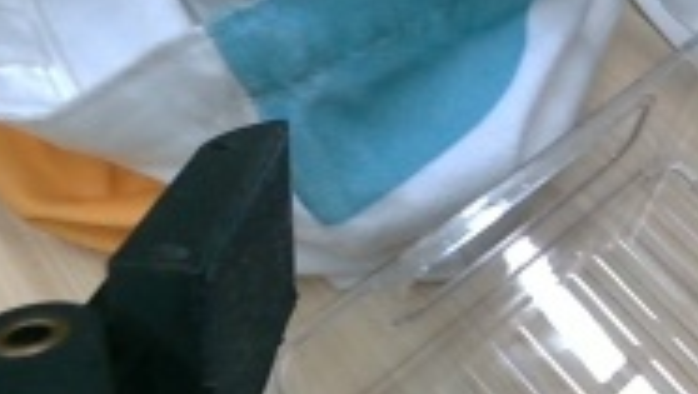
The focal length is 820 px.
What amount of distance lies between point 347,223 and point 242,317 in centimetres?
12.6

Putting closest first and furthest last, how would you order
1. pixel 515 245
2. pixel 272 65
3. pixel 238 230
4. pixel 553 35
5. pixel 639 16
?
pixel 238 230 < pixel 272 65 < pixel 553 35 < pixel 515 245 < pixel 639 16

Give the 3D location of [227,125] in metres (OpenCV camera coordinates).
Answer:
(-0.030, -0.018, 0.209)

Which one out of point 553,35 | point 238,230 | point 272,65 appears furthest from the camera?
point 553,35

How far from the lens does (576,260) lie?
0.25 meters

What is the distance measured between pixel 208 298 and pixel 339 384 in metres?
0.17

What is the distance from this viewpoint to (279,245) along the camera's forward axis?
0.314 feet

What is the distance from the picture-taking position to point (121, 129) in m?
0.22

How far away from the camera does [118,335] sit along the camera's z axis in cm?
7.5

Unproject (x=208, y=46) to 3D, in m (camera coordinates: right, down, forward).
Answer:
(-0.033, -0.035, 0.194)

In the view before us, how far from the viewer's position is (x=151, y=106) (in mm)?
211

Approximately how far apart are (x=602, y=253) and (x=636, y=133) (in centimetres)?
4.6

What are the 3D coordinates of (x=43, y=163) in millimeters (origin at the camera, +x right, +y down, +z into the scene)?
(-92, -11, 260)

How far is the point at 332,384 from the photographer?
237 mm

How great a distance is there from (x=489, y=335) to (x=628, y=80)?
0.11 metres

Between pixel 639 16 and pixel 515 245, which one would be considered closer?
pixel 515 245

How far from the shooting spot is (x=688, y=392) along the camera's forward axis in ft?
0.76

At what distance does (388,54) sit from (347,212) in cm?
4.1

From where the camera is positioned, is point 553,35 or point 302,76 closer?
point 302,76

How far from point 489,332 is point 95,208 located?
121 mm

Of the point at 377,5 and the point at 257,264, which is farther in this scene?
the point at 377,5

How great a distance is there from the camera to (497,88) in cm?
21.5

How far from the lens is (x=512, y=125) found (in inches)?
8.33
